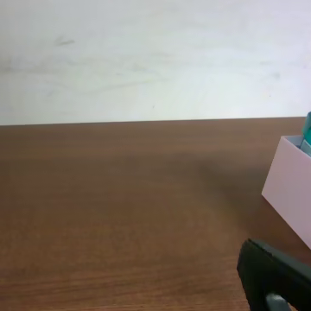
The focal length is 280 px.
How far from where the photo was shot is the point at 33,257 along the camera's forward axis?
0.289 m

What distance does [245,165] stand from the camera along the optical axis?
499 mm

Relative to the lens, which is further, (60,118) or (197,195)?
(60,118)

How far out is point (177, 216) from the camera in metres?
0.371

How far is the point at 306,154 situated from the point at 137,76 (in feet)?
1.174

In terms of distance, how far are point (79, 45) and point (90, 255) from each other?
41.1cm

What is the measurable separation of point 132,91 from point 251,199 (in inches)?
12.97

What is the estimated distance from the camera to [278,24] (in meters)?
0.603

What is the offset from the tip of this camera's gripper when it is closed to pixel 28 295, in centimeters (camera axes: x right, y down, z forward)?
(-10.5, 10.0, 15.8)

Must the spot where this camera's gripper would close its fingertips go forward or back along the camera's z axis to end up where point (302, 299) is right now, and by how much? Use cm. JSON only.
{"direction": "back", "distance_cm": 2.1}

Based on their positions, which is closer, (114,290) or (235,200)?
(114,290)

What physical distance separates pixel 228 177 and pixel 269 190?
0.065 metres

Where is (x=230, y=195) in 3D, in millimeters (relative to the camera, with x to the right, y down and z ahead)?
(104, 57, 422)

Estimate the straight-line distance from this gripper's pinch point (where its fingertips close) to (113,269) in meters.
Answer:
0.215

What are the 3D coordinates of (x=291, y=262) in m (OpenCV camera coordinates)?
(0.035, 0.028, 0.080)

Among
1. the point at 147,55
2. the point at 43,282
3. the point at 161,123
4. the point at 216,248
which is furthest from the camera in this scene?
the point at 161,123

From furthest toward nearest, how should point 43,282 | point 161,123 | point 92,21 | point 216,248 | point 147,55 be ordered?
point 161,123 → point 147,55 → point 92,21 → point 216,248 → point 43,282

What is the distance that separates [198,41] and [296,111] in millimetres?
297

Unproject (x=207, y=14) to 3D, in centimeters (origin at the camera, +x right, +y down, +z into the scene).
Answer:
(9.8, -27.3, 56.2)

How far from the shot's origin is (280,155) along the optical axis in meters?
0.393

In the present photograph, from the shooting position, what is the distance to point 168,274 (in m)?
0.293

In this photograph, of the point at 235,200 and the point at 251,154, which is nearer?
the point at 235,200

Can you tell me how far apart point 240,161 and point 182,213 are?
0.601 ft

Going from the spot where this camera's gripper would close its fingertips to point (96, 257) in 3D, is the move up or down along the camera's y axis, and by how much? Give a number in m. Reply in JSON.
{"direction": "down", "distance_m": 0.078}

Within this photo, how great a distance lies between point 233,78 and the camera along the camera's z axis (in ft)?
2.097

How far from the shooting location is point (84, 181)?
1.376ft

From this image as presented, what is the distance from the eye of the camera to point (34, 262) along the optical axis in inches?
11.13
